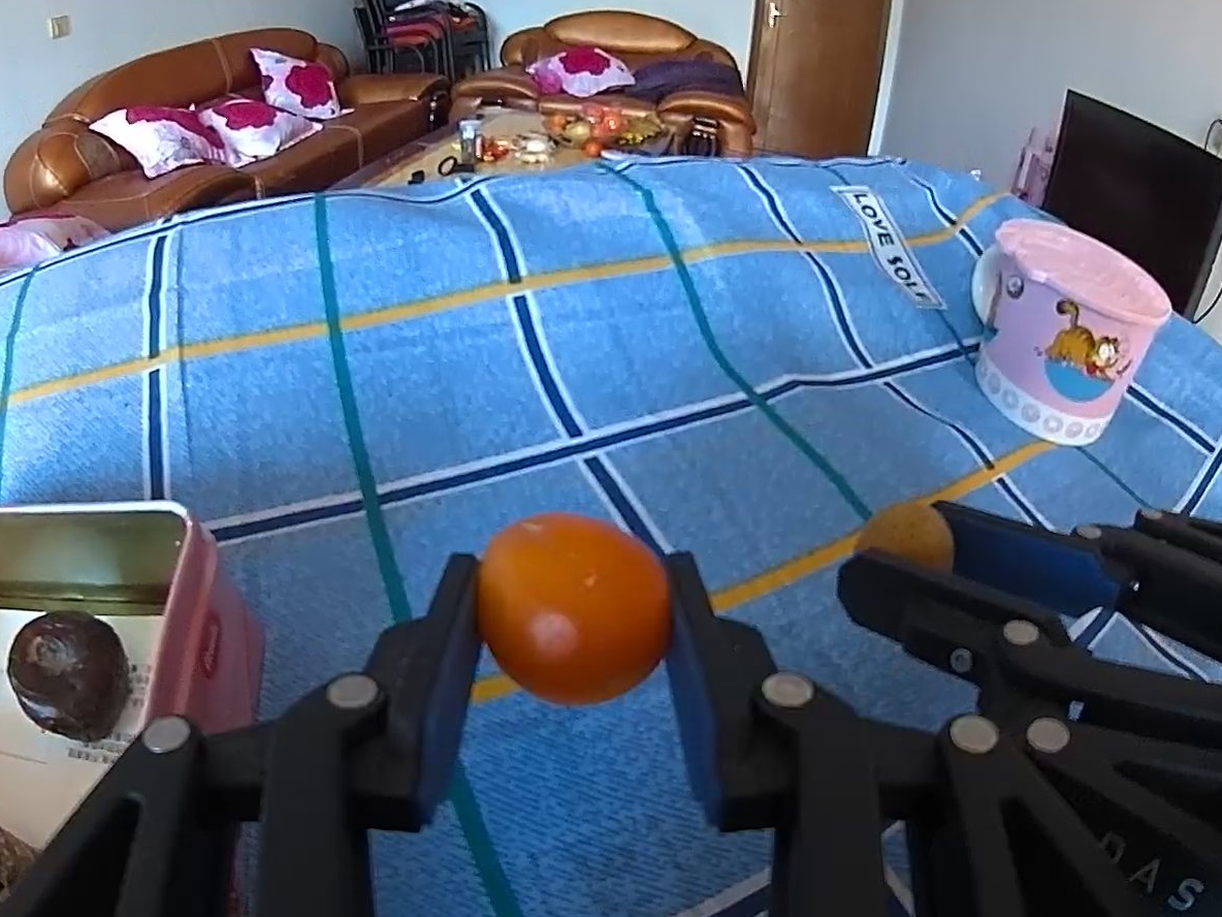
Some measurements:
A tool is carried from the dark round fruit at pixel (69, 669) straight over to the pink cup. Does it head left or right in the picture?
Right.
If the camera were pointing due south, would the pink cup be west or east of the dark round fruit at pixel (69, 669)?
West.
